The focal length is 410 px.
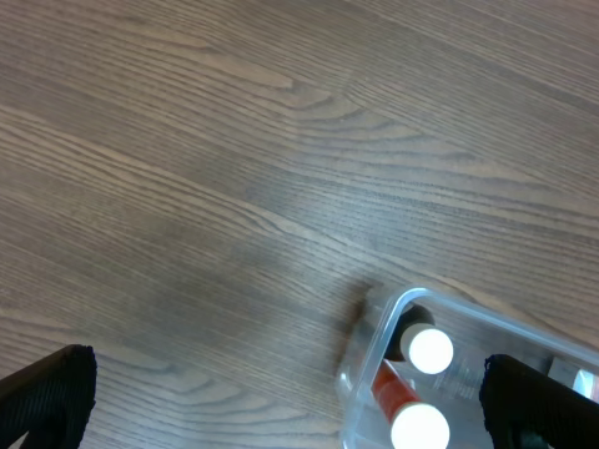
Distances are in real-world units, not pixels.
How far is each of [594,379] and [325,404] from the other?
0.26 metres

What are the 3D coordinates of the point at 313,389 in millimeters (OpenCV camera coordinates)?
(13, 152, 372)

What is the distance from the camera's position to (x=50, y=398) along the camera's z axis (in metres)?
0.08

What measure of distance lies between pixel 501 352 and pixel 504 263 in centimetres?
8.4

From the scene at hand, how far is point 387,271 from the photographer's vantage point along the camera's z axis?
381 mm

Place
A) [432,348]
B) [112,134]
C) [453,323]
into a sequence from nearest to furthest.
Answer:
1. [432,348]
2. [112,134]
3. [453,323]

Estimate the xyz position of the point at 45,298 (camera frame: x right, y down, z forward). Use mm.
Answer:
(-226, 66, 350)

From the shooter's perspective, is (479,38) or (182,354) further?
(479,38)

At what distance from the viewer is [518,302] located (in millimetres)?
392

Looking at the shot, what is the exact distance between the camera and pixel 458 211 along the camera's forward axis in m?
0.39

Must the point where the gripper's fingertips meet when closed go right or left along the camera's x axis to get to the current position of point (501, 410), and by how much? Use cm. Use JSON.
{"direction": "right", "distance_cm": 4.8}

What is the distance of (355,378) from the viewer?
370 mm

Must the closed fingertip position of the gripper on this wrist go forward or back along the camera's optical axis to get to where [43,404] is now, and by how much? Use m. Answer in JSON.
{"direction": "back", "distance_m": 0.021}

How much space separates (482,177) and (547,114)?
0.09 meters

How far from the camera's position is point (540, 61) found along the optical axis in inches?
15.72

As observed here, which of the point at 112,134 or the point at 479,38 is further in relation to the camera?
the point at 479,38

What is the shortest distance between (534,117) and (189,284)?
36.5cm

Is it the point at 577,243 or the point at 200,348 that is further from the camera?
the point at 577,243

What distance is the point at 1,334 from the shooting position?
1.136 ft

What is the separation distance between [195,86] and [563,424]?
36.6 cm

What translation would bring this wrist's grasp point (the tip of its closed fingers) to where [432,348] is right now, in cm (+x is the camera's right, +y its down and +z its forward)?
(9.0, 4.7, 17.0)

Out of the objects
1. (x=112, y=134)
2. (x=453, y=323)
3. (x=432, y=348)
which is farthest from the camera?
(x=453, y=323)

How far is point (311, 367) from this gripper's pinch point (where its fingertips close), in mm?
294

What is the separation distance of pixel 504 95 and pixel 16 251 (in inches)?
18.69

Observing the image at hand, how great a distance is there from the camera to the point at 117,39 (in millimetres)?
361

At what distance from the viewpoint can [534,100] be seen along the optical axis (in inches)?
15.67

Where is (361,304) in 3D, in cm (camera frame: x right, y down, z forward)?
(5.7, 7.5, 37.8)
